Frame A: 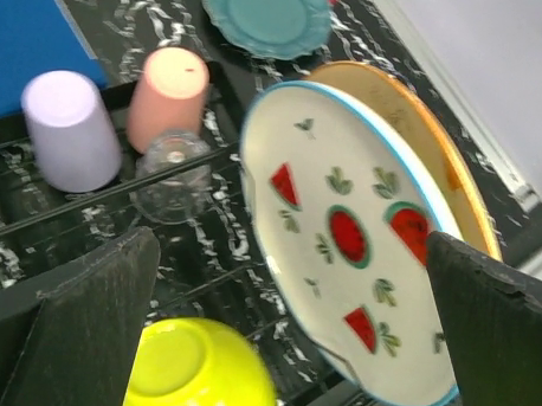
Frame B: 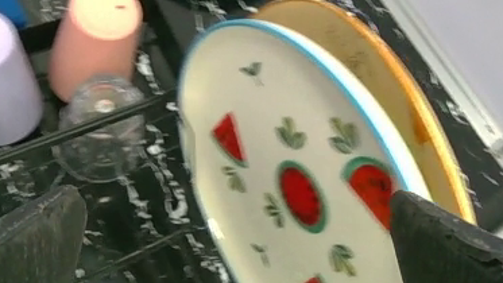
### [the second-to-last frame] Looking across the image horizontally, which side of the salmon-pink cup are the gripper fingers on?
right

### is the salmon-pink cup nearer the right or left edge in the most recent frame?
left

